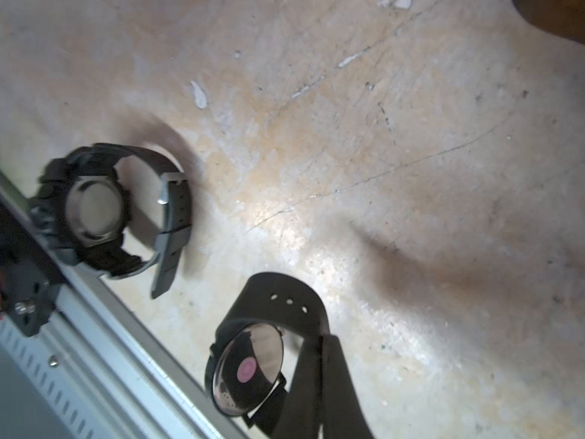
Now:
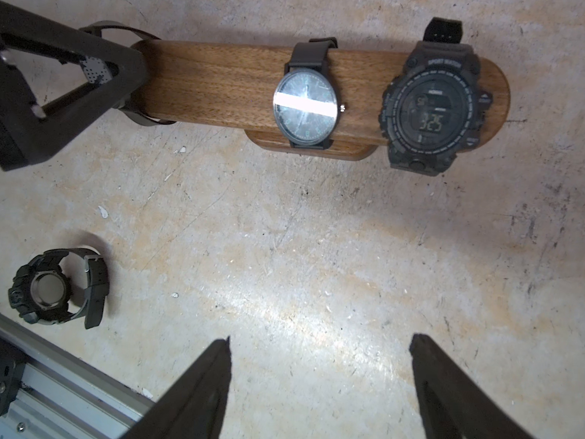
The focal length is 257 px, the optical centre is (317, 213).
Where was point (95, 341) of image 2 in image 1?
[158, 301]
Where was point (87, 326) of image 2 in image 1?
[155, 293]
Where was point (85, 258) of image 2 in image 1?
[163, 178]
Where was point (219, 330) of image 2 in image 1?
[376, 386]
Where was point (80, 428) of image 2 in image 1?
[126, 398]
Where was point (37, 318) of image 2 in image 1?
[76, 259]
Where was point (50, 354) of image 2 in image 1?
[93, 287]
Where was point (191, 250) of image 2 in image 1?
[359, 229]
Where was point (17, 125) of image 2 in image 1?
moved
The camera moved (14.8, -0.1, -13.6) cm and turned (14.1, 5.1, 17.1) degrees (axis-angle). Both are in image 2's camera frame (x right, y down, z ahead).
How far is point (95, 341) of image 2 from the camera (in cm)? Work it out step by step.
In image 1: (158, 301)
Lens distortion: small, but non-square pixels can throw off triangulation
Estimated depth ≈ 28.5 cm
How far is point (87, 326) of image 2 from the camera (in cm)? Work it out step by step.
In image 1: (155, 293)
Lens distortion: small, but non-square pixels can throw off triangulation
Estimated depth ≈ 25.9 cm
